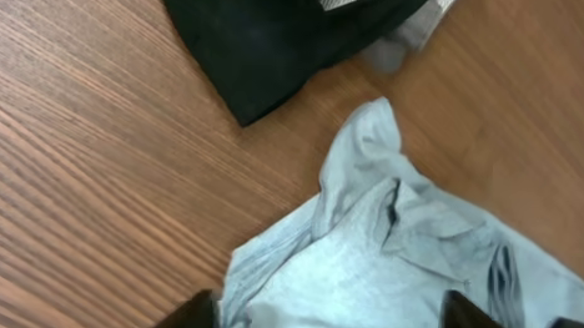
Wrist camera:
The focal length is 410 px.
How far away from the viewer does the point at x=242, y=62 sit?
The camera depth at the point at x=242, y=62 is 23.1 centimetres.
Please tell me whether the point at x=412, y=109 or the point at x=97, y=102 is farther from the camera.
Comparing how far the point at x=412, y=109 and the point at x=97, y=102 are from the camera, the farther is the point at x=412, y=109.
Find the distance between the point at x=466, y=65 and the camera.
Looking through the camera, the point at x=466, y=65 is about 35.7 centimetres away.
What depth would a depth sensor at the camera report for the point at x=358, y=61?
The camera's distance to the point at x=358, y=61 comes out to 31.6 centimetres.
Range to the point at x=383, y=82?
The point at x=383, y=82 sits 32.5 centimetres from the camera.
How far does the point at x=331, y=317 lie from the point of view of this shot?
The distance from the camera to the point at x=331, y=317 is 30.3 centimetres.
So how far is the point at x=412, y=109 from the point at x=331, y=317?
The distance separating the point at x=412, y=109 and the point at x=331, y=317 is roughly 18.1 centimetres.
